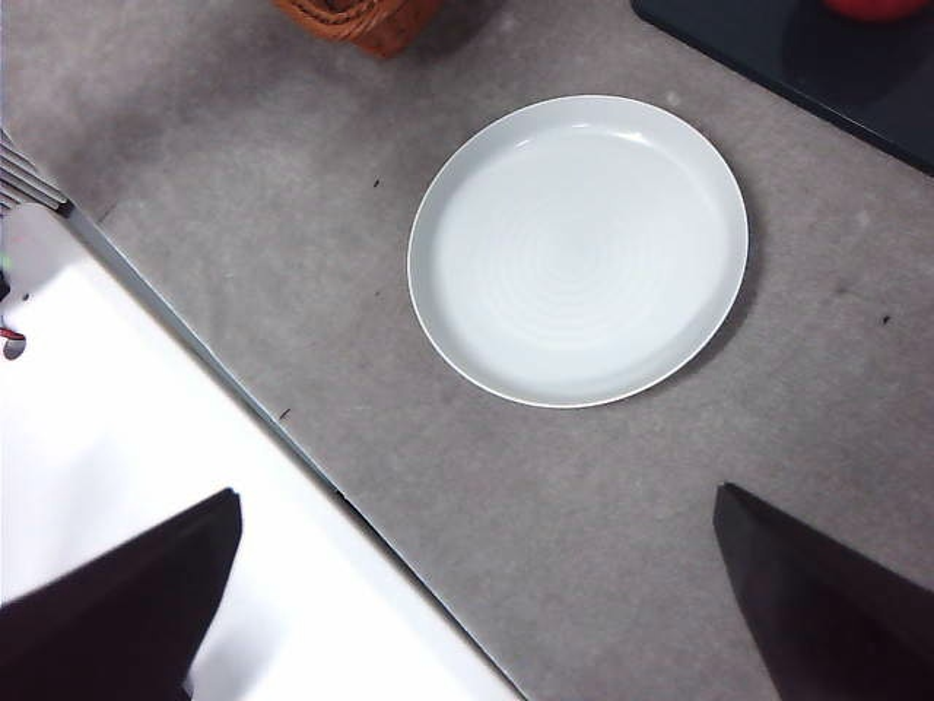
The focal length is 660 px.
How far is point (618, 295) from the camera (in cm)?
36.1
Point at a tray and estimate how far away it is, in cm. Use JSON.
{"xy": [817, 66], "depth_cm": 36.4}
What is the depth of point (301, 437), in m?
0.391
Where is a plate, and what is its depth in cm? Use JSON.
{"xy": [580, 249], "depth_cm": 37.4}
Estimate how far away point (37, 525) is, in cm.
42.2
